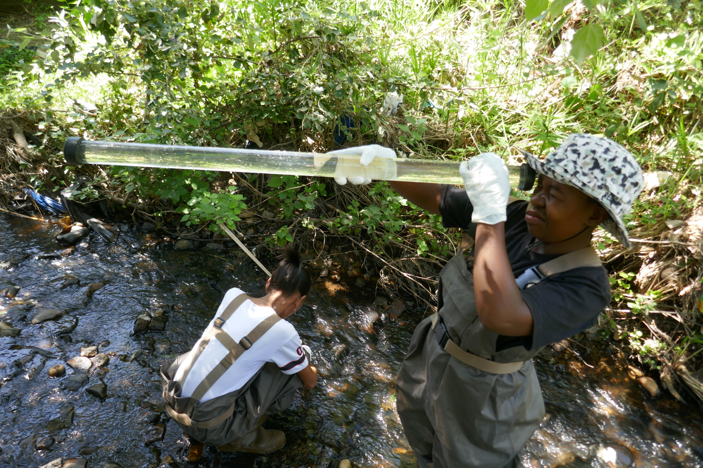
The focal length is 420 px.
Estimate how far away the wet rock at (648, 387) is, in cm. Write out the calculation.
Opposite edges: (641, 376), (658, 395)
Physical span: about 18.3 cm
Span in pixels = sqrt((658 - 641)^2 + (395 - 376)^2) = 25 px
Distance = focal length * physical span / span in pixels = 420 * 18.3 / 25 = 307.4 cm
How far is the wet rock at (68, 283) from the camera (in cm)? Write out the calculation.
Opposite edges: (59, 284), (80, 280)
Physical span: about 16.0 cm
Span in pixels = sqrt((80 - 59)^2 + (284 - 280)^2) = 21 px
Distance = focal length * physical span / span in pixels = 420 * 16.0 / 21 = 320.0 cm
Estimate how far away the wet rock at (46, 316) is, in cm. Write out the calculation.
Opposite edges: (30, 321), (62, 312)
Physical span: about 23.1 cm
Span in pixels = sqrt((62 - 30)^2 + (321 - 312)^2) = 33 px
Distance = focal length * physical span / span in pixels = 420 * 23.1 / 33 = 294.0 cm
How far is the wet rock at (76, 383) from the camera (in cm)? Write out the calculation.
Opposite edges: (62, 388), (88, 375)
Physical span: about 17.2 cm
Span in pixels = sqrt((88 - 62)^2 + (388 - 375)^2) = 29 px
Distance = focal length * physical span / span in pixels = 420 * 17.2 / 29 = 249.1 cm
